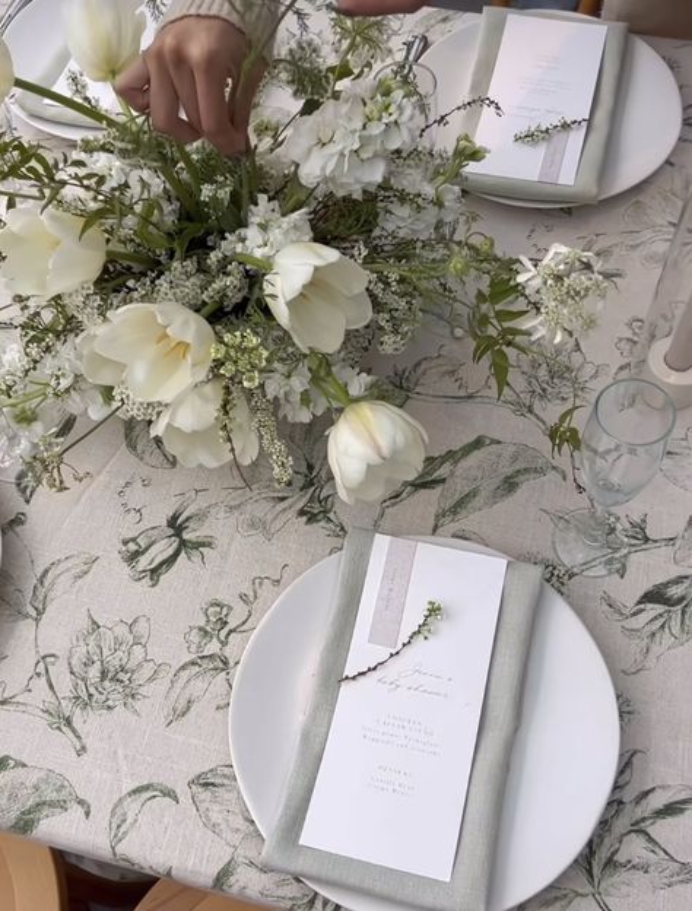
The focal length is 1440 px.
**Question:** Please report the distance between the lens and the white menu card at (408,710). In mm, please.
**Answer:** About 1000 millimetres

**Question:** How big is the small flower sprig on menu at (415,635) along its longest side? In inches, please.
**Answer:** About 3.5 inches

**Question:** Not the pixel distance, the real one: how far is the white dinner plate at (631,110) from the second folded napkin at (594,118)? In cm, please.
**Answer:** About 4.5 centimetres

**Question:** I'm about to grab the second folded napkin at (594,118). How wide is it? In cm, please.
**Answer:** About 16.5 centimetres

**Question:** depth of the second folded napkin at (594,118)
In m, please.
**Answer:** About 1.247 metres

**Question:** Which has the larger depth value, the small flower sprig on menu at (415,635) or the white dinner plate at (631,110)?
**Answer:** The white dinner plate

